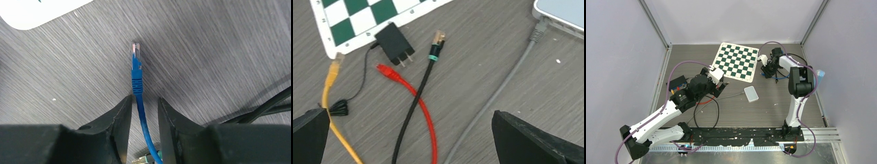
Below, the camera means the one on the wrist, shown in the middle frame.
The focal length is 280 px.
Q: Would the spot at (351, 35) be farther from the viewpoint than the spot at (569, 95)? Yes or no?
A: yes
Q: please estimate depth for the black power adapter located at (394, 43)
Answer in a sentence.
A: The scene depth at the black power adapter located at (394, 43) is 387 millimetres.
Q: Please verify whether the lens is less than 800 millimetres from the spot at (293, 86). Yes or no?
A: yes
Q: In this picture, how far from the camera is the spot at (424, 140)? Answer in a sentence.
A: From where the picture was taken, the spot at (424, 140) is about 376 millimetres away.
Q: From this vantage point, how far off is the spot at (430, 18)? Answer in a sentence.
A: From the lens, the spot at (430, 18) is about 412 millimetres away.
Q: How far is it from the black power adapter located at (394, 43) over to the spot at (337, 118)? Answer in a sentence.
A: Measured in 3D, the distance from the black power adapter located at (394, 43) to the spot at (337, 118) is 139 millimetres.
Q: how far is the spot at (293, 86) from the spot at (569, 95) in real life
Answer in a sentence.
A: Going straight from the spot at (569, 95) to the spot at (293, 86) covers 395 millimetres.
Q: the spot at (337, 118) further than 660 millimetres from cam
Yes or no?
A: no
